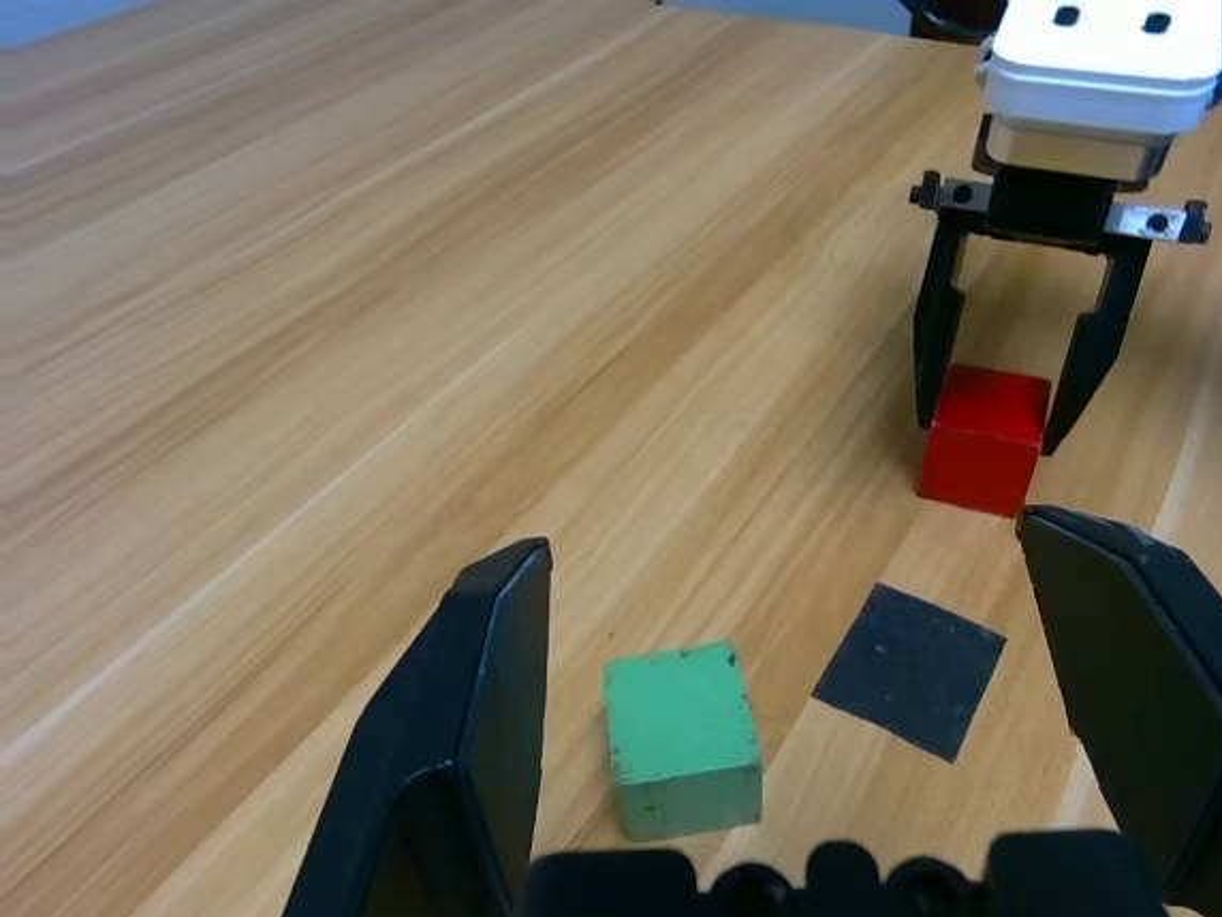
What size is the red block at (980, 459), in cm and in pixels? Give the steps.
True size: about 5.5 cm
Edge pixels: (969, 508), (1001, 373)
Size in pixels = sqrt((1001 - 969)^2 + (508 - 373)^2) = 139 px
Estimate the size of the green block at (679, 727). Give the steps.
True size: about 5.2 cm
Edge pixels: (668, 653), (696, 831)
Size in pixels = sqrt((696 - 668)^2 + (831 - 653)^2) = 180 px
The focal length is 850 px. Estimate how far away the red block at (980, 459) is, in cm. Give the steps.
Depth = focal length * true size / size in pixels = 850 * 5.5 / 139 = 33.6 cm
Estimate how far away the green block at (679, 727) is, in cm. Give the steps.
Depth = focal length * true size / size in pixels = 850 * 5.2 / 180 = 24.6 cm
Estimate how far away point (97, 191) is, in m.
0.529
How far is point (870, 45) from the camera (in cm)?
65.4
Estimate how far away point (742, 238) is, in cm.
46.6
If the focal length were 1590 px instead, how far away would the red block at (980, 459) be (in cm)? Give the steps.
Depth = focal length * true size / size in pixels = 1590 * 5.5 / 139 = 62.9 cm
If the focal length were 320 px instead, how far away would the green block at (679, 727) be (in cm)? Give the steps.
Depth = focal length * true size / size in pixels = 320 * 5.2 / 180 = 9.2 cm
